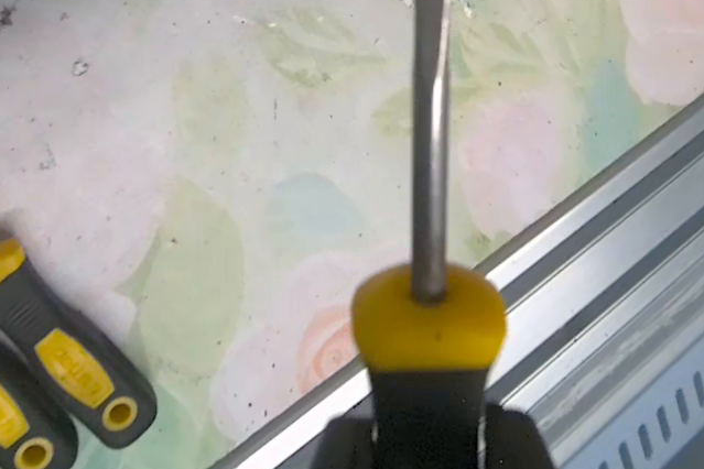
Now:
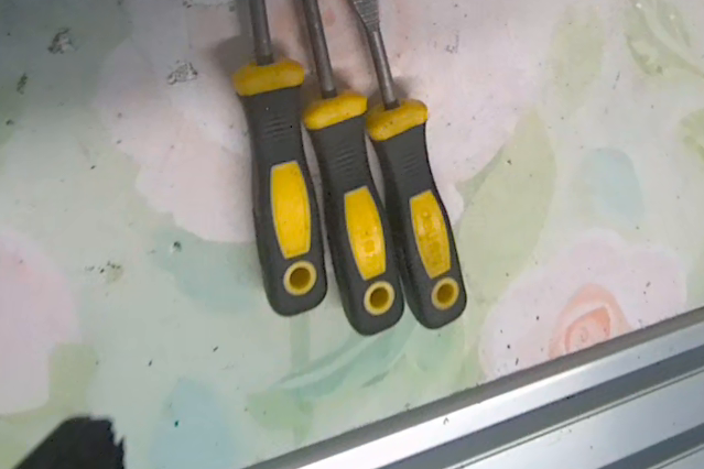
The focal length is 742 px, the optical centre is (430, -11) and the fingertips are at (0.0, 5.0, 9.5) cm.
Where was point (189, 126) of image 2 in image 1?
out of view
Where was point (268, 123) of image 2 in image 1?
out of view
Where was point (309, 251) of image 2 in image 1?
out of view
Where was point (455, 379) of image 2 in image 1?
[198, 459]
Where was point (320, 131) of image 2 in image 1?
out of view
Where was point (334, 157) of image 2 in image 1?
out of view
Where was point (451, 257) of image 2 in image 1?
[113, 377]
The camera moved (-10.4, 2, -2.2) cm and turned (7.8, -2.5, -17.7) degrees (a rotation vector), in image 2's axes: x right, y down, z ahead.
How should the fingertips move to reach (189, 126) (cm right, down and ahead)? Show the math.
In image 1: out of view, so can't triangulate
Estimated depth ≈ 17.9 cm
Right of the camera ≈ -5.8 cm
Down from the camera ≈ 3.1 cm
Offset = (right, down, depth) − fingertips = (-5.8, 3.1, 17.9) − (0.0, 5.0, 9.5) = (-5.8, -1.9, 8.4) cm
Between the fingers? no
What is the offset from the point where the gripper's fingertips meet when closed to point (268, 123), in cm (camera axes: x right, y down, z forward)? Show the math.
In image 1: out of view, so can't triangulate
Estimated depth ≈ 17.6 cm
Right of the camera ≈ -3.8 cm
Down from the camera ≈ 3.0 cm
Offset = (right, down, depth) − fingertips = (-3.8, 3.0, 17.6) − (0.0, 5.0, 9.5) = (-3.8, -2.0, 8.1) cm
Between the fingers? no
